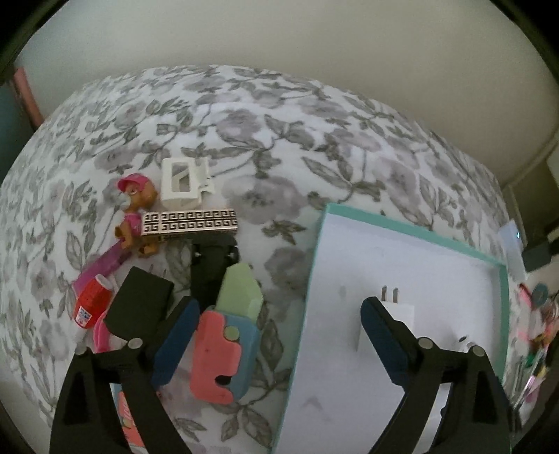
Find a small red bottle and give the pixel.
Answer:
(92,300)

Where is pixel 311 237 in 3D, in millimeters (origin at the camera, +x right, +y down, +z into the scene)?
(29, -2, 190)

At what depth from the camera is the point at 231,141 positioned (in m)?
0.225

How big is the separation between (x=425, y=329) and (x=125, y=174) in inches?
14.39

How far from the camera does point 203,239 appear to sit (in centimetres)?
14.4

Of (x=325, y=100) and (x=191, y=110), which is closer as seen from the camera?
(x=191, y=110)

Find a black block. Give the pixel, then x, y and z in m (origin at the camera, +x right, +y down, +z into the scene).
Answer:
[140, 300], at (-0.095, 0.041, 0.121)

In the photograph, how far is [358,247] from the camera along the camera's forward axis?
0.187 m

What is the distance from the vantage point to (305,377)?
5.58 inches

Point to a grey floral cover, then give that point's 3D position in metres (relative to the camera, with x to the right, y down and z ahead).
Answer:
[244,115], at (-0.045, -0.166, 0.248)

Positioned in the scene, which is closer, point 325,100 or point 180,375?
point 180,375

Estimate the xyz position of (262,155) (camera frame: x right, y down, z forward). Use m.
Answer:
(-0.018, -0.092, 0.221)

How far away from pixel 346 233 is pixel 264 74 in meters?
0.330

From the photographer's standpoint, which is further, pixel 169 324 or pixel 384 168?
pixel 384 168

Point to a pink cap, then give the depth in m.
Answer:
[136, 178], 0.160 m

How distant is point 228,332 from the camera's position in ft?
0.411

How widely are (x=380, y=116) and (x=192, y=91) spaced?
31.7cm

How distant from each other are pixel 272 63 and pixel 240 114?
0.658 ft

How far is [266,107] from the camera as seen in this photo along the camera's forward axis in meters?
0.260

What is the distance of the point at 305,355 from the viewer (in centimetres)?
14.9

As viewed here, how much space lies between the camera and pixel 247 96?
0.270m
